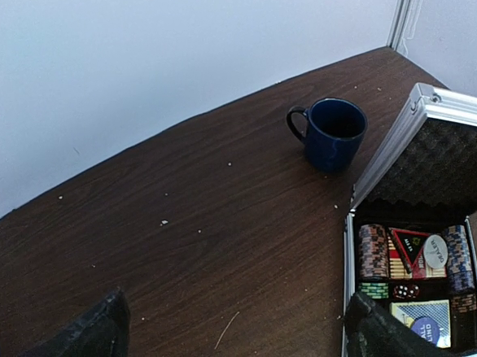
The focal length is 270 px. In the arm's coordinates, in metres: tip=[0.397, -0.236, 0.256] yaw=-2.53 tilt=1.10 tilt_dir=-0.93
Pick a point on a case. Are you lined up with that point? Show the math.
Case: at (423, 181)
Where the gripper would land if lowered straight down: (249, 342)
Offset right in the picture ≈ 0.211 m
Offset up in the picture ≈ 0.143 m
Picture right, in the arm's axes = (cos(yaw), sin(yaw)) = (cos(-2.53), sin(-2.53)) = (-0.819, -0.574)
Picture up, in the arm's axes = (-sin(yaw), cos(yaw)) = (0.574, -0.819)
Move = offset right × picture right + offset up × picture up = 0.211 × (-0.819, -0.574) + 0.143 × (0.574, -0.819) = (-0.091, -0.238) m
Goal = tip + move = (0.397, -0.236) + (-0.091, -0.238) = (0.306, -0.474) m
Distance to move = √((-0.091)² + (-0.238)²) = 0.255 m
Lined up (within 0.02 m)? 0.255 ≥ 0.02, so no
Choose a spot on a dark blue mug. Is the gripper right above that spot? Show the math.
Dark blue mug: at (336, 127)
Where the gripper would land if lowered straight down: (249, 342)
Offset right in the picture ≈ 0.149 m
Offset up in the picture ≈ 0.302 m
Picture right, in the arm's axes = (cos(yaw), sin(yaw)) = (cos(-2.53), sin(-2.53)) = (-0.819, -0.574)
Picture up, in the arm's axes = (-sin(yaw), cos(yaw)) = (0.574, -0.819)
Move = offset right × picture right + offset up × picture up = 0.149 × (-0.819, -0.574) + 0.302 × (0.574, -0.819) = (0.051, -0.333) m
Goal = tip + move = (0.397, -0.236) + (0.051, -0.333) = (0.448, -0.569) m
Distance to move = √(0.051² + (-0.333)²) = 0.337 m
Lined up (within 0.02 m)? 0.337 ≥ 0.02, so no
